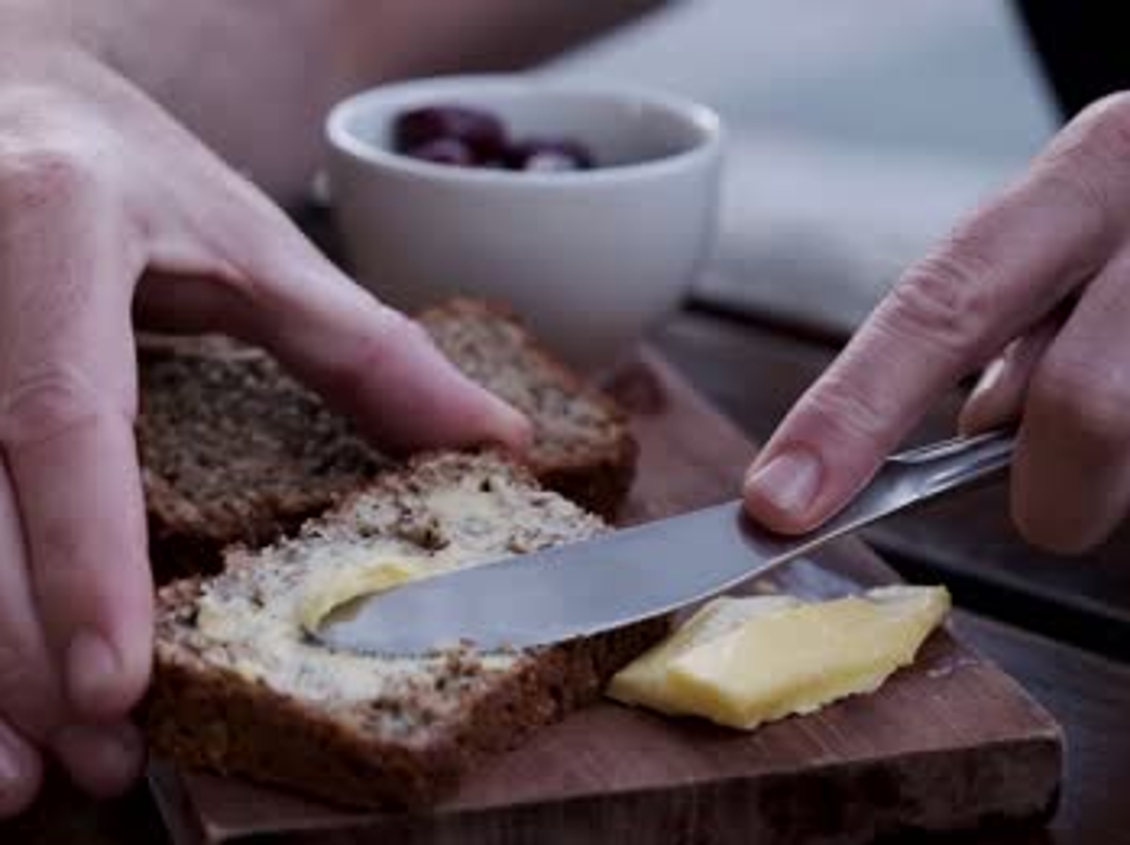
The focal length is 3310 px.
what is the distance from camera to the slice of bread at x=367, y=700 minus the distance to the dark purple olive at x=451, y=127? -0.225 meters
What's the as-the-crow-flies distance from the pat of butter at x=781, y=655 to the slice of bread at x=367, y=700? 0.082 meters
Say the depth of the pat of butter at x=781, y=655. 0.630 meters
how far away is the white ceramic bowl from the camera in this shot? 0.804 meters
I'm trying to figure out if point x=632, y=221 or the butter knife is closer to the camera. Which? The butter knife
